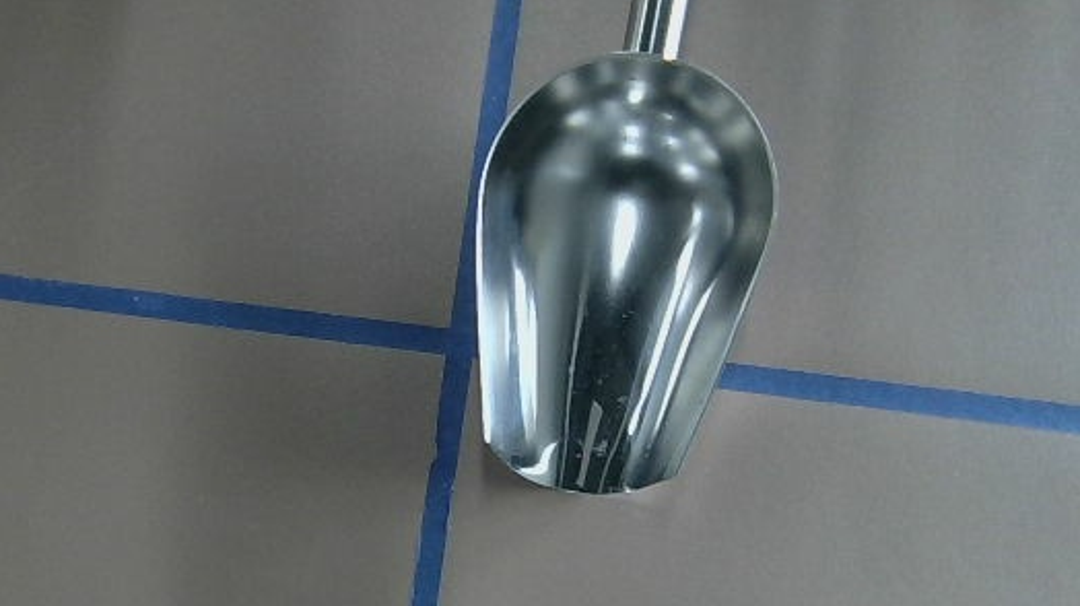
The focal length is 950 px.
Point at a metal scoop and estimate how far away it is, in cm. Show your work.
Location: (629, 176)
Opposite edges: (479, 220), (769, 220)
Span in pixels = 769 - 479 = 290 px
True span ≈ 9.6 cm
Distance = focal length × true span / span in pixels = 950 × 9.6 / 290 = 31.4 cm
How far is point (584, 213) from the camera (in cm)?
32.4
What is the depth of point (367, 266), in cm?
36.3
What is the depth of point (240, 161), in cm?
36.9
